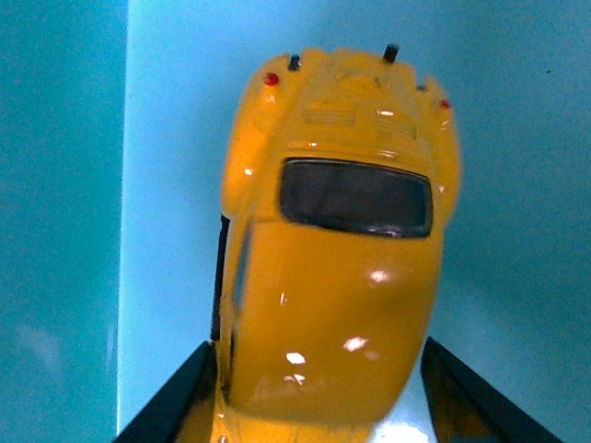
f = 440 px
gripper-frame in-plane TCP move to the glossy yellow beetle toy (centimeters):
0 to the right; 3 up
